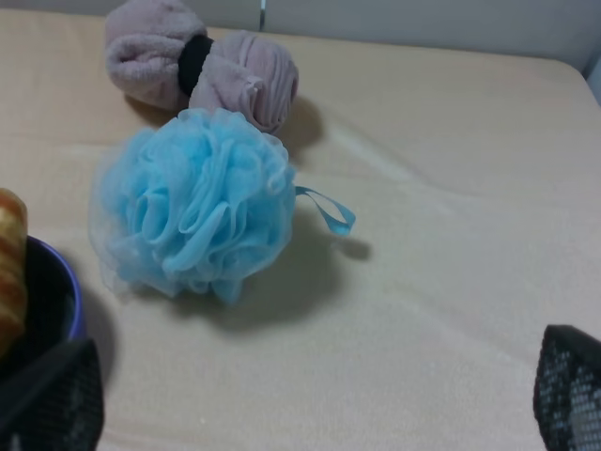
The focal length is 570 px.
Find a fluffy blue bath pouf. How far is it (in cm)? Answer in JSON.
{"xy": [192, 208], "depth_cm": 36.0}
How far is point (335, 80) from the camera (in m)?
0.618
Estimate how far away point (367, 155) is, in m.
0.547
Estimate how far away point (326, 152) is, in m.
0.543
